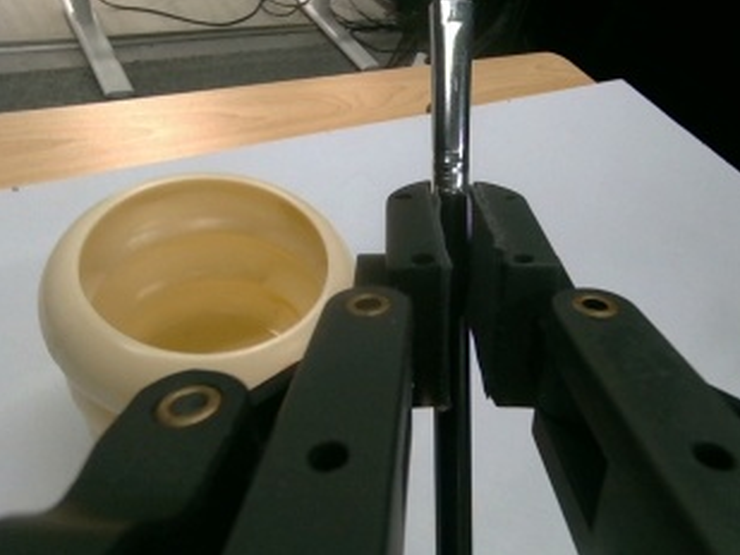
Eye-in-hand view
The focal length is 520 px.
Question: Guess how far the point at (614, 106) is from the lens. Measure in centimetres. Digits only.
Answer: 53.8

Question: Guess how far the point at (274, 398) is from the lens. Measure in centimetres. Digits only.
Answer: 7.6

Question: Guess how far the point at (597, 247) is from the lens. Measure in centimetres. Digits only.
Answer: 38.0

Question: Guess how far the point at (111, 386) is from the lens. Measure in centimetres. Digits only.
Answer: 15.8

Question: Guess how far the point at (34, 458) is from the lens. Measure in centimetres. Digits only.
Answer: 22.4

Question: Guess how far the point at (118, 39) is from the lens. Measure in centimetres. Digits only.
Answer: 161.9

